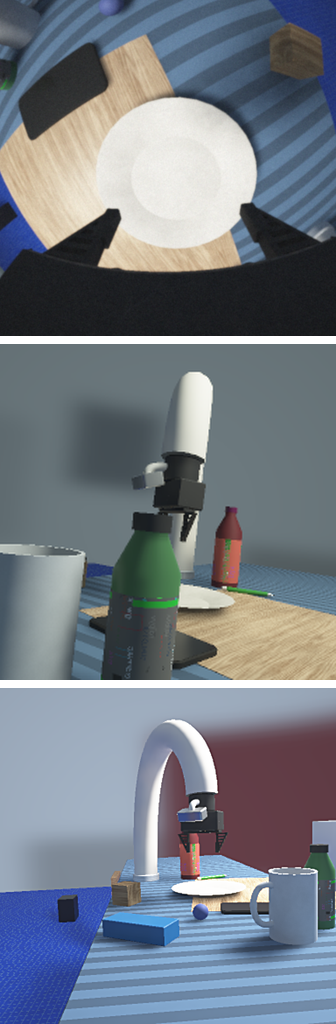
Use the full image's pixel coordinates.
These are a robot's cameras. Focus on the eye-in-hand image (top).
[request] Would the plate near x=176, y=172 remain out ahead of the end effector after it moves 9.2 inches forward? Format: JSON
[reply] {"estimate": false}
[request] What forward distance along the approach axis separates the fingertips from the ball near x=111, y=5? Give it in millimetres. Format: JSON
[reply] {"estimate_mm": 92}
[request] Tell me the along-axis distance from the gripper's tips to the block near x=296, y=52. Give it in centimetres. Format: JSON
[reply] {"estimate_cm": 6.6}
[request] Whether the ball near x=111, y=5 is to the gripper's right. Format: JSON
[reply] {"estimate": false}
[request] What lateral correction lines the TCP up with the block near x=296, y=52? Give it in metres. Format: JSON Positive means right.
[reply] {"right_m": 0.120}
